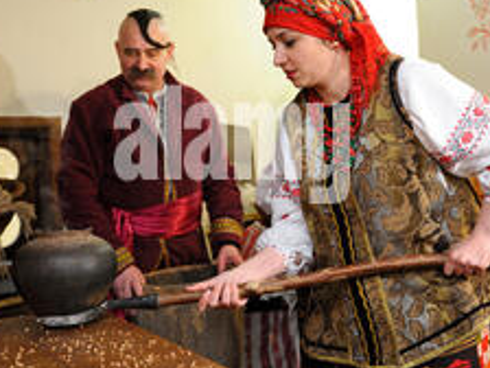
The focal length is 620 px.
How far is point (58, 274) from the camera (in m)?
1.629
